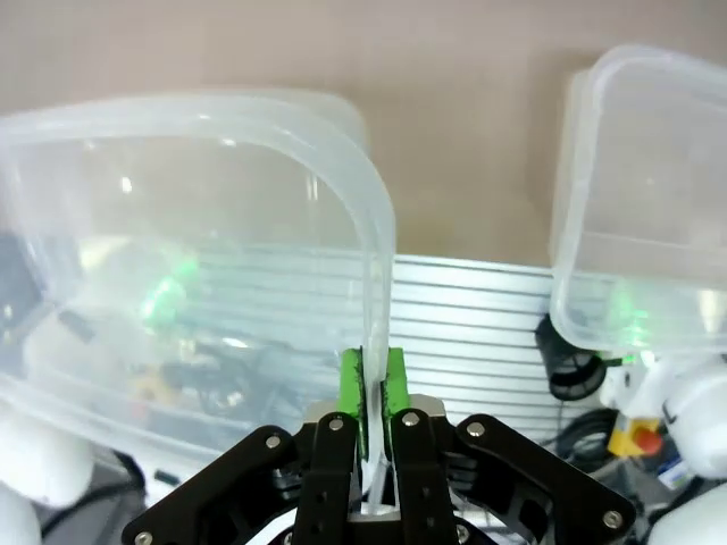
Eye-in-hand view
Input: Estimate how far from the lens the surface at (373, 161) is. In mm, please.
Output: About 321 mm.
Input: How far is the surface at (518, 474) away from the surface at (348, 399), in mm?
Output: About 59 mm.
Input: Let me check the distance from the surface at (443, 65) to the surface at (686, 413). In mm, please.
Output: About 454 mm.
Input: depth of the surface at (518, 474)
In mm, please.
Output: About 93 mm.
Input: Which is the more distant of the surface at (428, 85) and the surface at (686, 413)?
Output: The surface at (686, 413).
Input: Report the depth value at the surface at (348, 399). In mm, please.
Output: About 129 mm.
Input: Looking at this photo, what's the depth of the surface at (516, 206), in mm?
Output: About 324 mm.
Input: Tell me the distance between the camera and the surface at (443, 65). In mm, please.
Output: About 275 mm.
